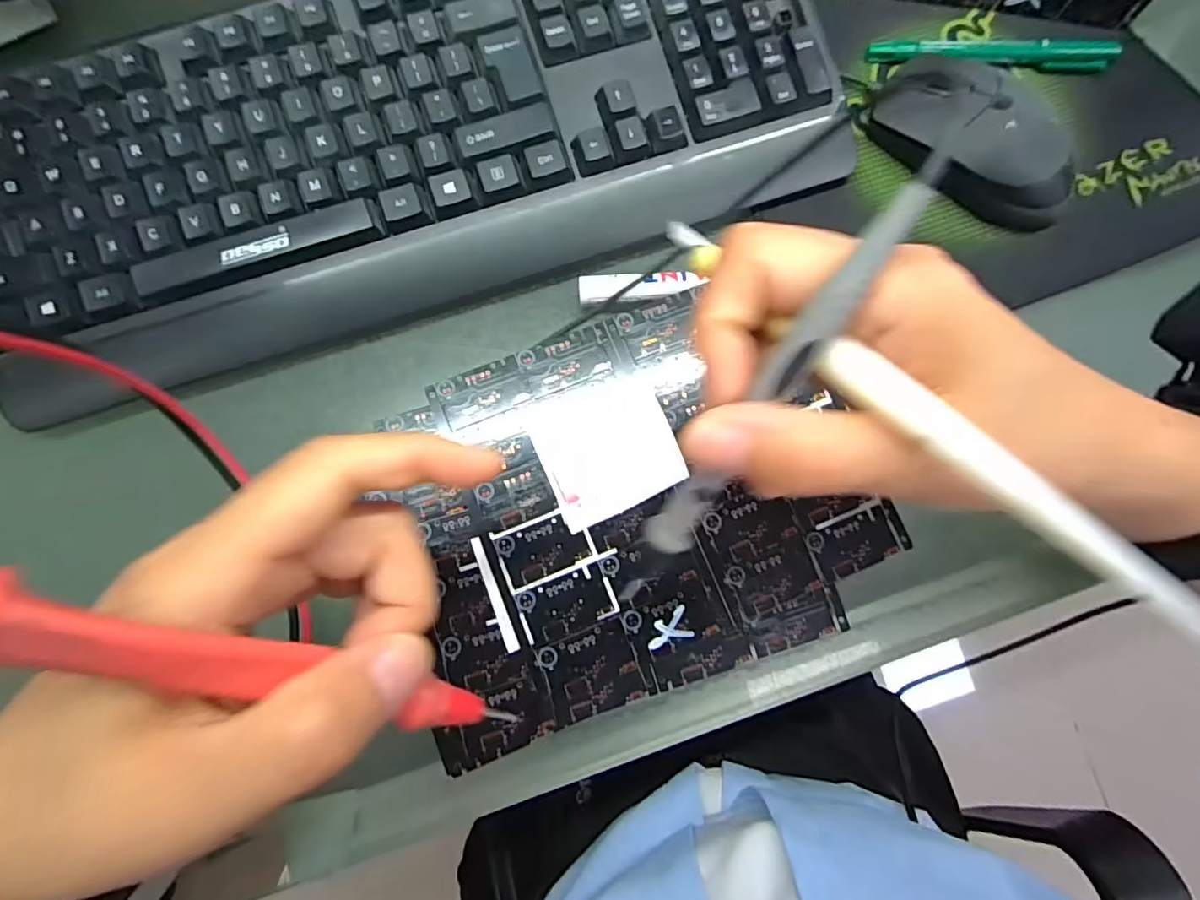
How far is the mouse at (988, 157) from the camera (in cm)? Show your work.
Edges: (896, 73), (1071, 197)
Real size ≈ 11.0 cm
Size in pixels = √((1071 - 896)² + (197 - 73)²) = 214 px
Focal length ≈ 550 px
Depth = focal length × real size / size in pixels = 550 × 11.0 / 214 = 28.3 cm
